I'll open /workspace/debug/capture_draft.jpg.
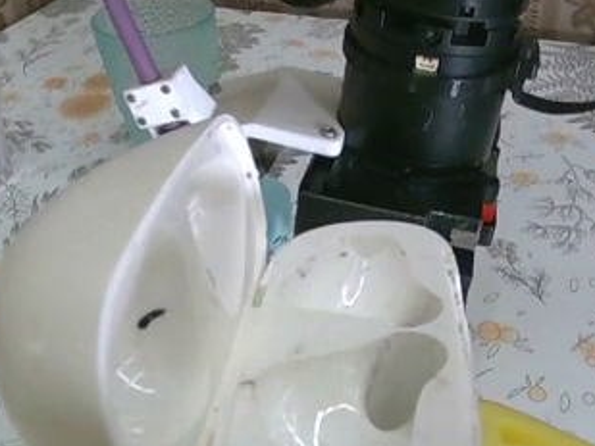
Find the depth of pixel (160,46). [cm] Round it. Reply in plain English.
Somewhere near 45 cm.

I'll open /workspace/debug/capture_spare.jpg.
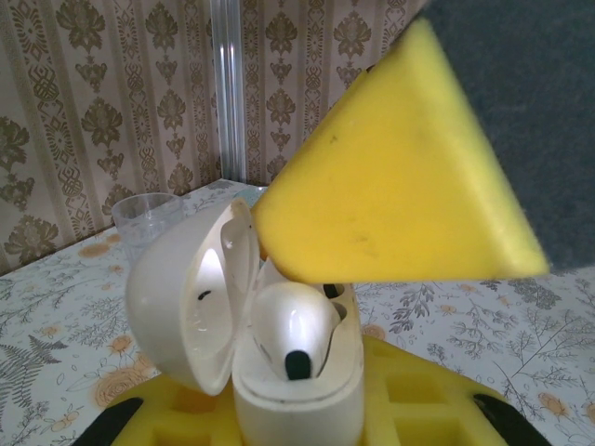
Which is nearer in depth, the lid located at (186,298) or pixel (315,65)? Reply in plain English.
The closer one is the lid located at (186,298).

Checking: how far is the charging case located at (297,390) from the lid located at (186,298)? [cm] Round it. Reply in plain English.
Close to 2 cm.

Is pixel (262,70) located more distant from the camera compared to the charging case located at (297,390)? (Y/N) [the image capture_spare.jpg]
Y

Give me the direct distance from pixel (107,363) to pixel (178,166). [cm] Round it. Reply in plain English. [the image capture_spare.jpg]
Somewhere around 45 cm.

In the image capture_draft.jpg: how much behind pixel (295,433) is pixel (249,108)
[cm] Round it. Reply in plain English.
Roughly 21 cm.

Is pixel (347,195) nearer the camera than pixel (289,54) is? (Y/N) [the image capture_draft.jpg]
Y

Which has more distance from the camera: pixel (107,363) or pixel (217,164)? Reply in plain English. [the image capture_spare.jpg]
Pixel (217,164) sits farther back.

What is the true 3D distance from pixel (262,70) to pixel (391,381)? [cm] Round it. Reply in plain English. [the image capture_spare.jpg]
About 74 cm apart.

